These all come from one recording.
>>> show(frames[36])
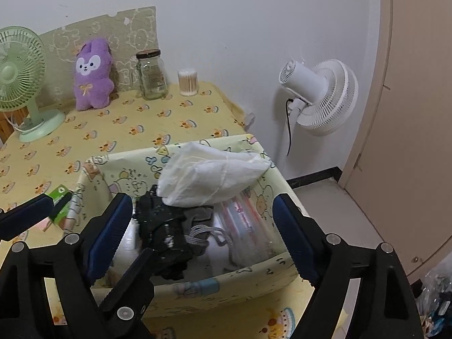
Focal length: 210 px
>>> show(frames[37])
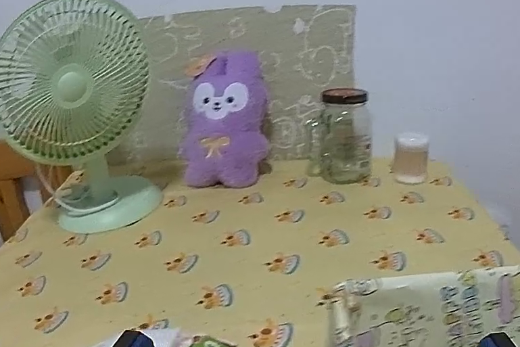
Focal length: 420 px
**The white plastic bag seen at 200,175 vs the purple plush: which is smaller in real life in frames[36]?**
the white plastic bag

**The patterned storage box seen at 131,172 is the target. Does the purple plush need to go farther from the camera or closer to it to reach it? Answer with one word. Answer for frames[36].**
closer

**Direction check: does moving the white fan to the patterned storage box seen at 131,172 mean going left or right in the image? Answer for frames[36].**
left

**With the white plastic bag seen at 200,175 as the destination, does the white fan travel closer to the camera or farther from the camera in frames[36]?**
closer

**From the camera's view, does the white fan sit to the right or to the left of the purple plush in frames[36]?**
right

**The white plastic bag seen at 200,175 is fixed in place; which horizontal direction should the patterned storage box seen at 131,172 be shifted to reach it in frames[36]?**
right

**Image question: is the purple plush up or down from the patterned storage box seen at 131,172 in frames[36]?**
up

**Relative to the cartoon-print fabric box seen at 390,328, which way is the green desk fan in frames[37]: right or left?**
left

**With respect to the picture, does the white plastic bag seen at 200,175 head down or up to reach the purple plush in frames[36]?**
up

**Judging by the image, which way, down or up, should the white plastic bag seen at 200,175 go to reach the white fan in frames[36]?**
up

